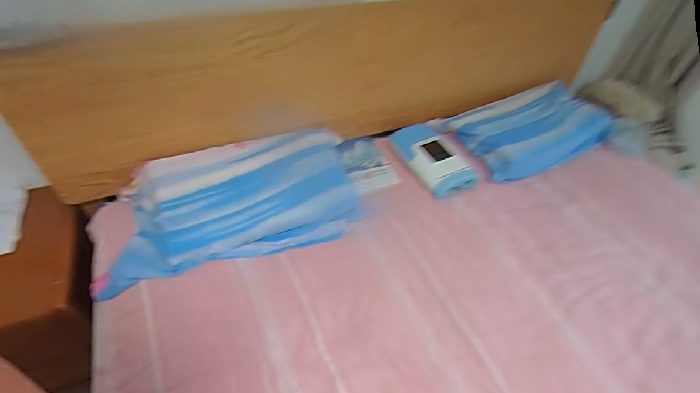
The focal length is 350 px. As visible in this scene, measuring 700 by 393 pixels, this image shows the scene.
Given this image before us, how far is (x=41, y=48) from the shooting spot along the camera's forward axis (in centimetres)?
68.2

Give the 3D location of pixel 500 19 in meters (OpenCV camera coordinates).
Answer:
(0.472, -0.557, 1.103)

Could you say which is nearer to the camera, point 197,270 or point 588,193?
point 197,270

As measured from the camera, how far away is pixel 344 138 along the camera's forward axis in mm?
1175

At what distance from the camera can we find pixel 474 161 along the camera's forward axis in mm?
1115

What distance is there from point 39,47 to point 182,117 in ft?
0.935

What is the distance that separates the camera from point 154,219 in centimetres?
84.2

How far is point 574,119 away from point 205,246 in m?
1.251

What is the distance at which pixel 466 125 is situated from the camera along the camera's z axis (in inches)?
47.36

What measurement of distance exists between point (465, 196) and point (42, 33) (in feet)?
3.395

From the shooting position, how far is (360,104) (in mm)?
1118

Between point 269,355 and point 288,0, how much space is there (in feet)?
2.436

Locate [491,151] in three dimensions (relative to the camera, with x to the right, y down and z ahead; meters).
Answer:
(0.455, -0.146, 1.126)

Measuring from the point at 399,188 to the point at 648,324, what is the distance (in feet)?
2.208

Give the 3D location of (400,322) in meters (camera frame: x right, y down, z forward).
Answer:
(0.113, 0.284, 0.787)

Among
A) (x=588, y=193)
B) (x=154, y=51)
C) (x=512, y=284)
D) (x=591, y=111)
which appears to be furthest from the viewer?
(x=591, y=111)

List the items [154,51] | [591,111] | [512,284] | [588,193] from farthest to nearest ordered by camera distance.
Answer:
[591,111] → [588,193] → [512,284] → [154,51]

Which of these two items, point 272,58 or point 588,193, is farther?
point 588,193

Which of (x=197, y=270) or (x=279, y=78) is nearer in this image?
(x=197, y=270)

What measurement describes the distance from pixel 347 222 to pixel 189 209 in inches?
15.87

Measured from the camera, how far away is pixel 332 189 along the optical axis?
955 millimetres

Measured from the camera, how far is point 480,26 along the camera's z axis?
1.082 meters

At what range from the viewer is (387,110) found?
1164mm
